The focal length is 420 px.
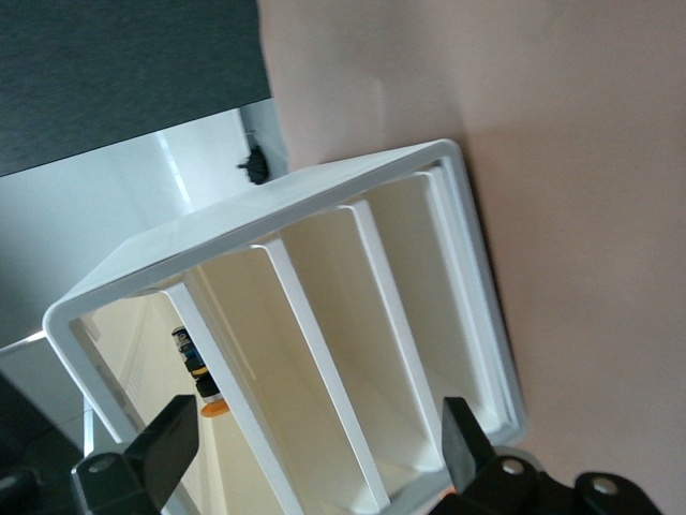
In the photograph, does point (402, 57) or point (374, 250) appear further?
point (402, 57)

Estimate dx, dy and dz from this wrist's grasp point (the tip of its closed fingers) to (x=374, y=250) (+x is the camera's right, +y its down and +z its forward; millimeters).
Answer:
(31, -71, 137)

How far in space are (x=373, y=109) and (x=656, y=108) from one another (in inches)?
10.47

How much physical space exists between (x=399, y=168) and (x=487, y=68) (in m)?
0.08

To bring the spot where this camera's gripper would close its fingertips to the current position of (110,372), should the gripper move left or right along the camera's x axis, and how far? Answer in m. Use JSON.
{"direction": "left", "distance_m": 0.138}

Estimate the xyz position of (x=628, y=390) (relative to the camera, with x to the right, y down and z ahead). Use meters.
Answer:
(0.181, 0.082, 0.264)

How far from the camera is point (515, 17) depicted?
23.4 cm

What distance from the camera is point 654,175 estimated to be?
0.20 metres

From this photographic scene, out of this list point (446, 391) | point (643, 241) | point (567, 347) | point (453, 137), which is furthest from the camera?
point (446, 391)

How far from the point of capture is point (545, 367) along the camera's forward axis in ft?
1.09

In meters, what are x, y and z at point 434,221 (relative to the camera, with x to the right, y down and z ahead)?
(0.072, -0.033, 0.338)

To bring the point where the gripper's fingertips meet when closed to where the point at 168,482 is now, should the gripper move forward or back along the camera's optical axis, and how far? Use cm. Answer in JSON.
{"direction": "back", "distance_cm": 3.7}

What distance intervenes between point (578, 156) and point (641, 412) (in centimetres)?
16.8

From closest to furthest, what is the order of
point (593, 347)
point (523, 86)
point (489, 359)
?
point (523, 86) → point (593, 347) → point (489, 359)

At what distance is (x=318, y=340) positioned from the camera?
29.5 centimetres

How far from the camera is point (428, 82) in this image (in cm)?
32.3

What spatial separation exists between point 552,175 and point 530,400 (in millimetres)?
213

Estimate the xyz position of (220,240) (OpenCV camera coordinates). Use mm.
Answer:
(-78, -13, 258)

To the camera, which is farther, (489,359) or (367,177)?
(489,359)

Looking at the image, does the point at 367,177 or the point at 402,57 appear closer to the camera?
the point at 367,177

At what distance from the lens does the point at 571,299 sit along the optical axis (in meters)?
0.28

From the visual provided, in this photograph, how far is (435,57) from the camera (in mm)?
303

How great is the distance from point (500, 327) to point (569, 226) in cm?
12.4

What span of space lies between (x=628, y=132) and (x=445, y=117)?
14.2 cm

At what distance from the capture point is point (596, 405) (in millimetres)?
295

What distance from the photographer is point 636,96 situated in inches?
7.62

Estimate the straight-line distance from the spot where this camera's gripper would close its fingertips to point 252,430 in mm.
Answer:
146
